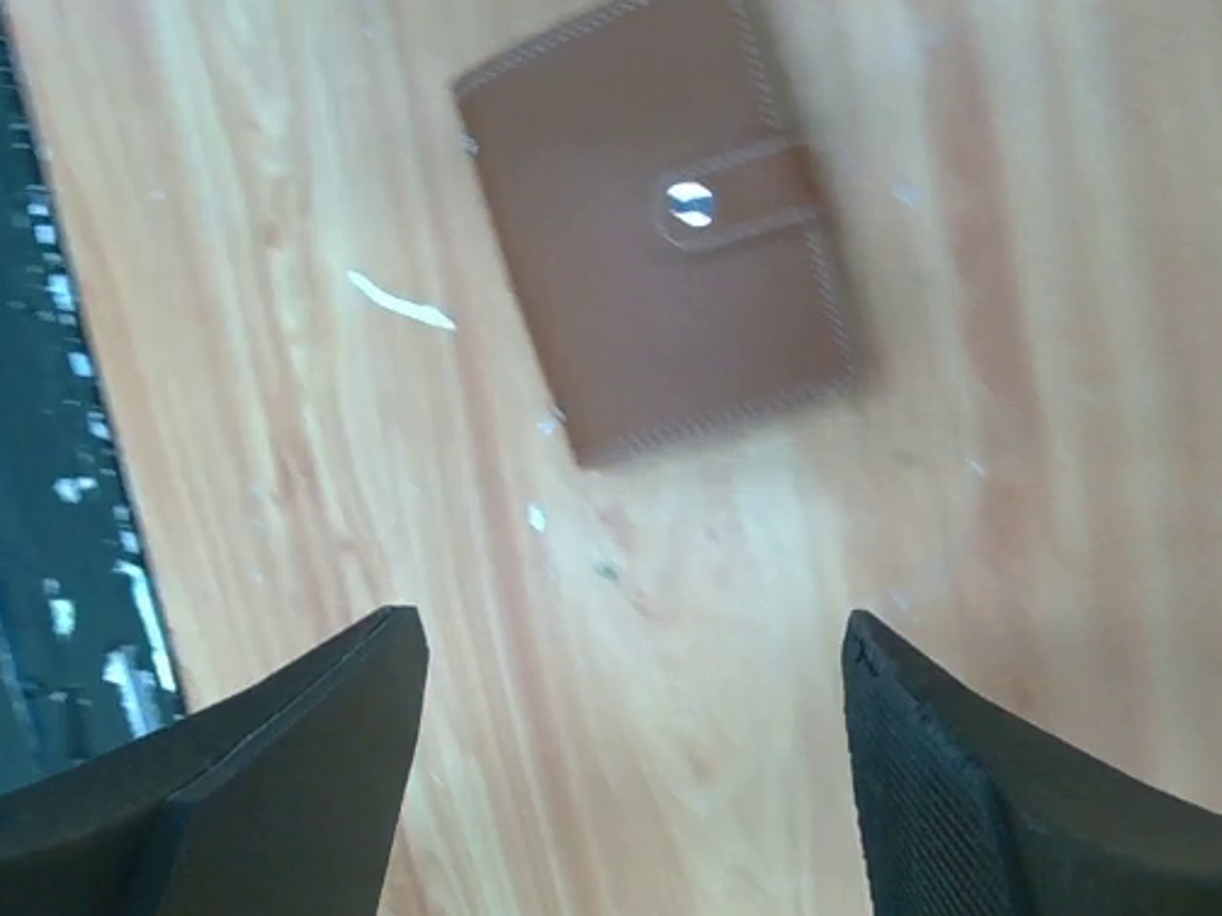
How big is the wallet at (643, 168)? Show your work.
Physical size ~ 10.4 cm
Edges: (591, 9), (729, 424)
Size in the image = sqrt((729 - 591)**2 + (424 - 9)**2) = 437 px
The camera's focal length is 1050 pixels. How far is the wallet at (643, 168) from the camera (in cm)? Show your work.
Distance from the camera = focal length * physical size / size in the image = 1050 * 10.4 / 437 = 25.0 cm
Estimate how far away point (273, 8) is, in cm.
28.9
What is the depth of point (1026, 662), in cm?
26.5
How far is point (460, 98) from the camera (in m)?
0.265
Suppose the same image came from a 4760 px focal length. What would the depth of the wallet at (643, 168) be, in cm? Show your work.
Distance from the camera = focal length * physical size / size in the image = 4760 * 10.4 / 437 = 113.3 cm
